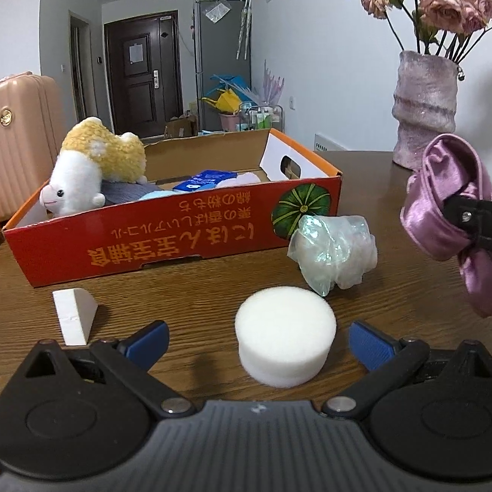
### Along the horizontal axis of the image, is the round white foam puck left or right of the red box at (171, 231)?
right

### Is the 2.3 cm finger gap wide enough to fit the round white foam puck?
No.

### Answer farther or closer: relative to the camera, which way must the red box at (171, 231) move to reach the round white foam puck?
closer

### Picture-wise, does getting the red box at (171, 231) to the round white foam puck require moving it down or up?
down

